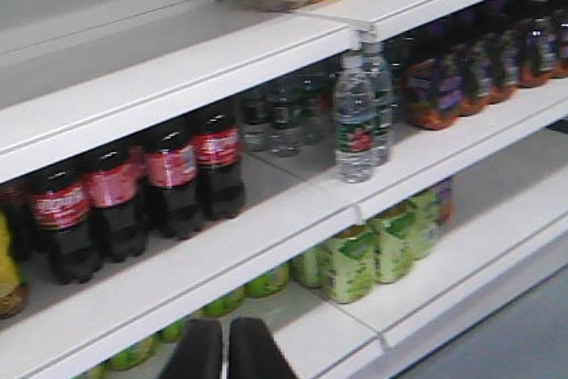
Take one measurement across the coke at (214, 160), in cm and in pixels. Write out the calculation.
Actual size ≈ 6.9 cm
Endpoints: (197, 163), (239, 158)
Size in the image = √((239 - 197)² + (163 - 158)²) = 42 px
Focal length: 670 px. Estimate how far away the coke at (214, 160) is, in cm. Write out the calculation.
Distance from the camera = focal length · actual size / size in the image = 670 · 6.9 / 42 = 110.1 cm
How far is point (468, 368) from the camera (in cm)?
131.7
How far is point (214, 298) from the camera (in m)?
0.983
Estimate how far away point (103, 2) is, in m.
1.094
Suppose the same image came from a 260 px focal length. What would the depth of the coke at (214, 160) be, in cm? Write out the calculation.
Distance from the camera = focal length · actual size / size in the image = 260 · 6.9 / 42 = 42.7 cm
